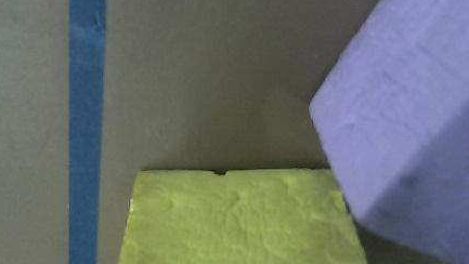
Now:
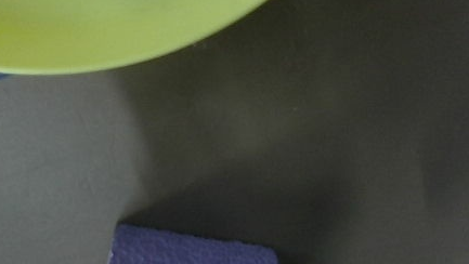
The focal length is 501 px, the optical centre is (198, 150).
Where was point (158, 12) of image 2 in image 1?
out of view
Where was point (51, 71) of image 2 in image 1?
out of view
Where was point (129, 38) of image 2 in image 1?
out of view
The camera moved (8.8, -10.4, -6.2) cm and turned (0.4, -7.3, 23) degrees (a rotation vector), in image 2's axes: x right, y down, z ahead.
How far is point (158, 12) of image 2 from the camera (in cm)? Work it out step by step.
In image 1: out of view, so can't triangulate
Depth ~ 12.7 cm
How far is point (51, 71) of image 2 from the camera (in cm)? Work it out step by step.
In image 1: out of view, so can't triangulate
Depth ~ 12.5 cm
